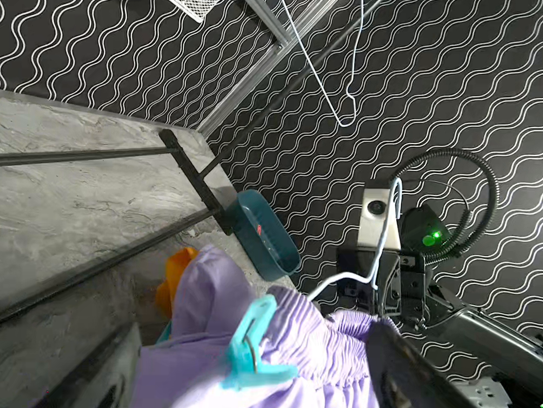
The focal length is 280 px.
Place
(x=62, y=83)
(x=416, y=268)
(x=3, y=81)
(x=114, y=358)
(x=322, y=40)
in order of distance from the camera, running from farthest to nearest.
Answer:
(x=322, y=40) > (x=62, y=83) > (x=3, y=81) > (x=416, y=268) > (x=114, y=358)

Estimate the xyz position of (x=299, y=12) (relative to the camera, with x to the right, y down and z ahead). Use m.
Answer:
(0.080, -0.529, 0.790)

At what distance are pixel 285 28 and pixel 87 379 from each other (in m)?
0.902

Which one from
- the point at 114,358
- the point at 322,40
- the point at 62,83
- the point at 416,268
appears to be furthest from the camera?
the point at 322,40

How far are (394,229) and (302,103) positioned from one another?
0.593 meters

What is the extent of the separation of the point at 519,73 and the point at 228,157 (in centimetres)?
79.3

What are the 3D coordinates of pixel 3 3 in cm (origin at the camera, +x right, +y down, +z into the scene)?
(-39.4, -27.4, 36.5)

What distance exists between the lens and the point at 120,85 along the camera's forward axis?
0.615m

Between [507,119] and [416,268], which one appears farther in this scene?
[507,119]

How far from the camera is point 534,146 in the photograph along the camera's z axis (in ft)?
2.099

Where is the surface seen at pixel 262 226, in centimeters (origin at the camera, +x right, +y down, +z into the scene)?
(-3.2, 6.1, 86.9)

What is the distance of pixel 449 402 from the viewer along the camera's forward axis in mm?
67

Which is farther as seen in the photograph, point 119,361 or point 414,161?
point 414,161

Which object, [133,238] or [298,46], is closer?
[133,238]

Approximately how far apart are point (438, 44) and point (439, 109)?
5.95 inches

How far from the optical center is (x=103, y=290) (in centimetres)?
39.7

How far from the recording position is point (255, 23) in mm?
724

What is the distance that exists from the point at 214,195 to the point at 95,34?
1.336 feet

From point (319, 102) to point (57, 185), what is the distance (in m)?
0.679

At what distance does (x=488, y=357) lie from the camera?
1.341 ft

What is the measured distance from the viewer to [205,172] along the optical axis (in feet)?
2.336

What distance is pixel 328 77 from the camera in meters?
0.807

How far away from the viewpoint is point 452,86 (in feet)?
2.253
